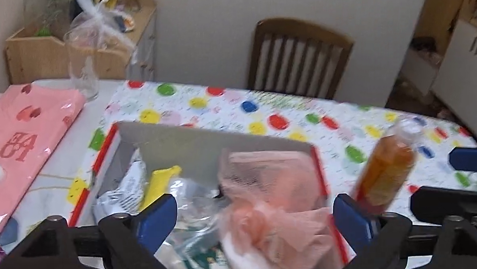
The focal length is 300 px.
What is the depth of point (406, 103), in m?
2.614
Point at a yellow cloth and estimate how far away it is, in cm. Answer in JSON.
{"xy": [160, 182], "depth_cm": 37.0}
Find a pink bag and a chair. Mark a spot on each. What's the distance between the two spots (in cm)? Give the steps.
Pink bag: pixel (9, 148), depth ≈ 38.7 cm
Chair: pixel (298, 59), depth ≈ 135.5 cm
Offset in the image plane ≈ 70.9 cm
Depth offset = 135.5 - 38.7 = 96.8 cm
Distance = sqrt(offset in the image plane^2 + depth offset^2) = sqrt(70.9^2 + 96.8^2) = 120.0 cm
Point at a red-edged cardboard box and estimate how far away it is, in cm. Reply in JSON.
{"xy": [214, 142], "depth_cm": 39.6}
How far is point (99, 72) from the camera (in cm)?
62.6
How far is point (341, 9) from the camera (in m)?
1.252
